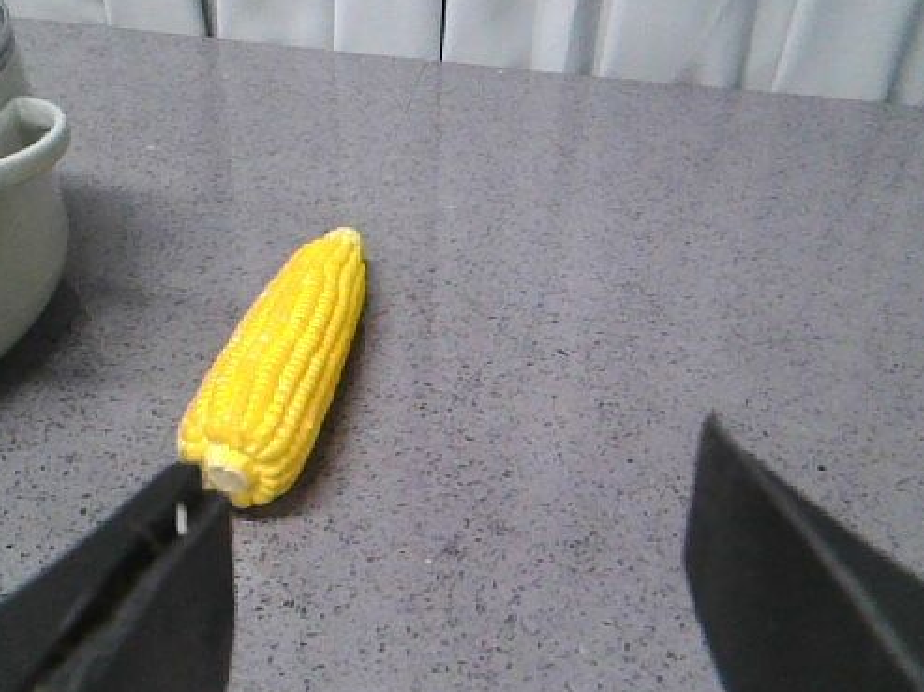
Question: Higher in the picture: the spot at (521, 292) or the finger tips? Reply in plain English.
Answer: In the picture, the spot at (521, 292) appears higher than the finger tips.

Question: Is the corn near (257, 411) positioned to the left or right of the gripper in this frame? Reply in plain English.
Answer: Relative to the gripper, the corn near (257, 411) is on the left.

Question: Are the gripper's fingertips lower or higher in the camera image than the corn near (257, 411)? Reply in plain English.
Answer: The gripper's fingertips are lower in the camera image.

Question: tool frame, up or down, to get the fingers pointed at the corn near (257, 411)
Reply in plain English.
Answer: To aim directly at the corn near (257, 411), the end effector must shift, in its own frame, down.

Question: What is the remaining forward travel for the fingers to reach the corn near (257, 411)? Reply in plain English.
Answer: The fingertips would draw even with the corn near (257, 411) after a forward move of 8.2 in.

